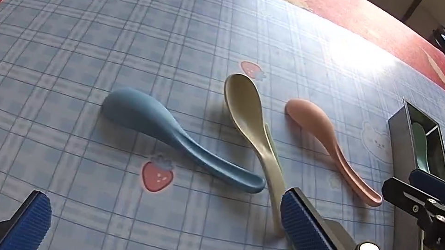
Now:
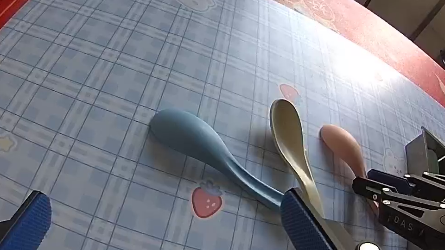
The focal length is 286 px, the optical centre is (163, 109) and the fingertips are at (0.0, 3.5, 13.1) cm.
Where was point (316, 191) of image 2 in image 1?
[276, 164]
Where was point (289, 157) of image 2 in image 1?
[246, 130]
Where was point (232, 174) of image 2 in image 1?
[184, 149]
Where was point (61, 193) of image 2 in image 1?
[19, 170]
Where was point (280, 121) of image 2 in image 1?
[236, 96]
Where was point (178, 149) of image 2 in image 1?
[129, 126]
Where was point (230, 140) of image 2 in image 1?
[183, 116]
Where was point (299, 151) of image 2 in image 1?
[257, 124]
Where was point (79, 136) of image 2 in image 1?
[36, 118]
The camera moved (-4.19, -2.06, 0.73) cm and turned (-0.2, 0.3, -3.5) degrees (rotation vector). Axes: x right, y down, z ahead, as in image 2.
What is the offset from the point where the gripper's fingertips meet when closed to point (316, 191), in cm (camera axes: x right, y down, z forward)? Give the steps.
Same point in image 1: (276, 164)
Lens distortion: too large to triangulate
Depth ≈ 20.9 cm
Right of the camera ≈ 12.9 cm
Down from the camera ≈ 6.9 cm
Offset = (right, down, depth) - fingertips = (12.9, 6.9, 20.9) - (0.0, 3.5, 13.1) = (12.9, 3.4, 7.8) cm
Is that point where the fingertips would close? no
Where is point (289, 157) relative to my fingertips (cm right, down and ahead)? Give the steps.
Same point in image 1: (246, 130)
Lens distortion: too large to triangulate
Depth ≈ 23.1 cm
Right of the camera ≈ 11.1 cm
Down from the camera ≈ 4.2 cm
Offset = (right, down, depth) - fingertips = (11.1, 4.2, 23.1) - (0.0, 3.5, 13.1) = (11.1, 0.7, 10.0) cm
Is that point where the fingertips would close? no
